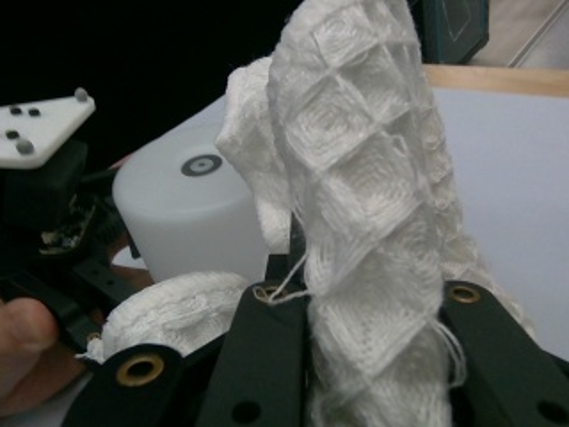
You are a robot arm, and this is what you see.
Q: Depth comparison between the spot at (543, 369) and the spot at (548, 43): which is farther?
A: The spot at (548, 43)
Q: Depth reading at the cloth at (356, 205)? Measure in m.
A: 0.066 meters
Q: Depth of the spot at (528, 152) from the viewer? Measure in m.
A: 0.305 meters
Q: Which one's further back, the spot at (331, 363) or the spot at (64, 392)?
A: The spot at (64, 392)
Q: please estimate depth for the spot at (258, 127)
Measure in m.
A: 0.114 meters
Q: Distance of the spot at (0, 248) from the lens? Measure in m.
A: 0.192 meters
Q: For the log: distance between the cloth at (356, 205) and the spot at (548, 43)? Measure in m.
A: 2.175 meters
